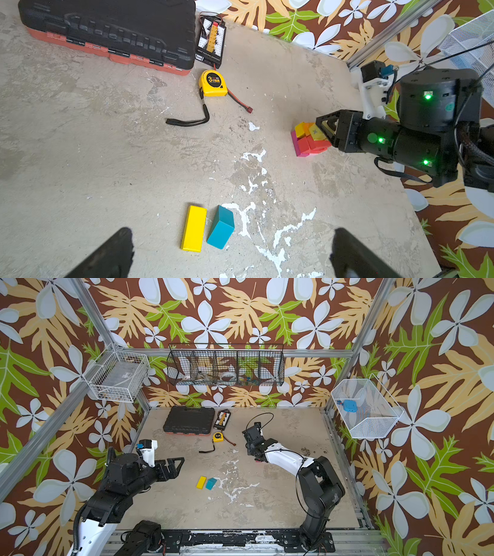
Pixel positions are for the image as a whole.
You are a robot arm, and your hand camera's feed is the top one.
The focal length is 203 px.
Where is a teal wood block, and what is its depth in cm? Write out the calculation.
Pixel: (222, 227)
Opposite edges: (212, 224), (233, 232)
Apparent size = sqrt((233 - 212)^2 + (232 - 224)^2) = 22 px
Actual size ≈ 3.6 cm
Depth = focal length * actual size / apparent size = 203 * 3.6 / 22 = 33.2 cm
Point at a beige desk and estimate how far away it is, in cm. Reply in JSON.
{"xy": [70, 166], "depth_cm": 28.5}
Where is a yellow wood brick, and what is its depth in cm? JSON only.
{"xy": [193, 229], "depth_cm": 30.7}
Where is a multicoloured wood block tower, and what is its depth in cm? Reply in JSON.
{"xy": [309, 141], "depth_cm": 46.2}
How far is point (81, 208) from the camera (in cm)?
27.2
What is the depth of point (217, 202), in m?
0.36
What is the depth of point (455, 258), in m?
0.59
